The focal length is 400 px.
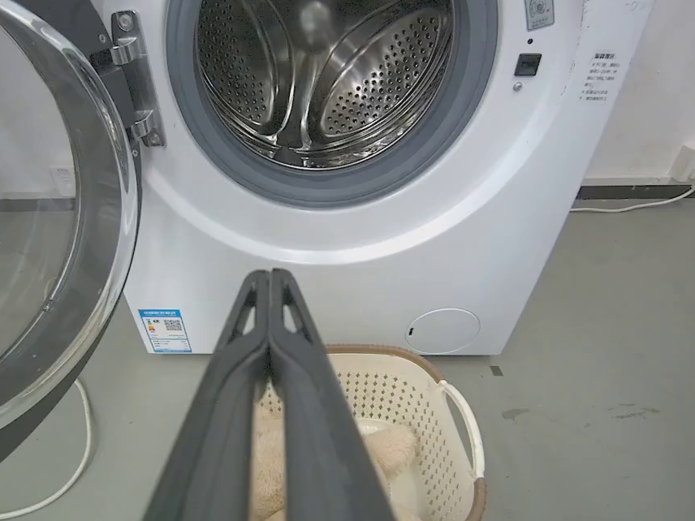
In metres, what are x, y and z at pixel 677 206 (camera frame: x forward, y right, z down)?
(1.174, 0.870, -0.144)

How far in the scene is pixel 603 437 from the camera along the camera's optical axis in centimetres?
64.6

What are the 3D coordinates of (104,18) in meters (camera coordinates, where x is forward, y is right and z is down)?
(0.355, -0.241, -0.244)

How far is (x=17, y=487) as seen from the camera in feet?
1.609

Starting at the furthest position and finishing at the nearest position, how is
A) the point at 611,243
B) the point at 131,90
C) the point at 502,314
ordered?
the point at 611,243 > the point at 502,314 > the point at 131,90

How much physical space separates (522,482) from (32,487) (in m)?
0.691

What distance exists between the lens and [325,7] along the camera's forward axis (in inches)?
26.31

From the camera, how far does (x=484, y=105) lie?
18.01 inches

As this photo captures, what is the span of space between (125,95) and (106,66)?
0.099 ft

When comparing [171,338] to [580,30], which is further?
[171,338]

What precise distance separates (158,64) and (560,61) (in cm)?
41.3

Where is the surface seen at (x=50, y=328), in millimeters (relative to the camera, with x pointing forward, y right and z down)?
(294, -247, 57)

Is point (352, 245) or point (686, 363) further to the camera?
point (686, 363)

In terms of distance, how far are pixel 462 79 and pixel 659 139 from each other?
3.085 ft

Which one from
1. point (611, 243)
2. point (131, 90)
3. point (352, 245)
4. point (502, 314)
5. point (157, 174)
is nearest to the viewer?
point (131, 90)

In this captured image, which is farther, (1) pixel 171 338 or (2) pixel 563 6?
(1) pixel 171 338

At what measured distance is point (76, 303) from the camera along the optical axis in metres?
0.298

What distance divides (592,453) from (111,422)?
2.385ft

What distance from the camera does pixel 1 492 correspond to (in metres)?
0.482

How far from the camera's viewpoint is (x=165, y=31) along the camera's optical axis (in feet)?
1.222

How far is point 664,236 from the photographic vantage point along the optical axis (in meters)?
1.062

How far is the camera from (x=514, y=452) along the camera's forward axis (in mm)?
615

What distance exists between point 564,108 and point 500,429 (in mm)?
458
